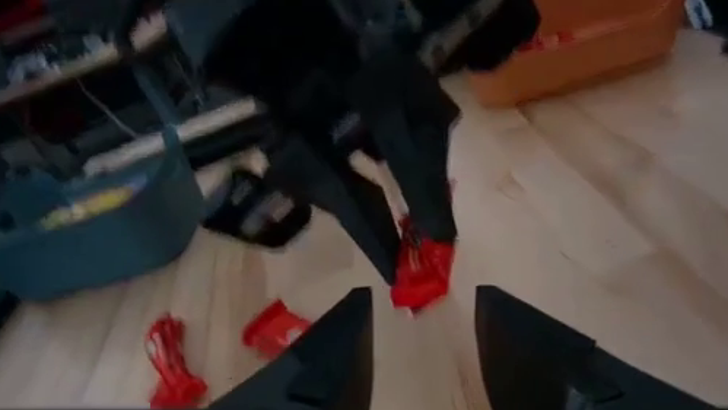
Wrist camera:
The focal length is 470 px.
The spot at (684, 324) is how far from the camera? No need to be exact. Close to 0.23 m.
Camera-to-spot at (717, 89) range? No need to be exact. Depth: 0.37 m.
i need the depth for the spot at (301, 146)
No need to be exact. Roughly 0.21 m.
In this image, is the spot at (212, 365) over 0.23 m away from the camera? Yes.
Guess how far the spot at (355, 101) is from the lens. No need to be exact. That's 0.20 m.
The spot at (684, 324) from the spot at (590, 298), distance? No need to be exact. Just about 0.05 m.
Not the pixel distance, the real one: how far is the spot at (212, 365) from the spot at (388, 24)? No need to be exact. About 0.24 m.
The spot at (590, 298) and the spot at (388, 24): which is further from the camera? That's the spot at (590, 298).
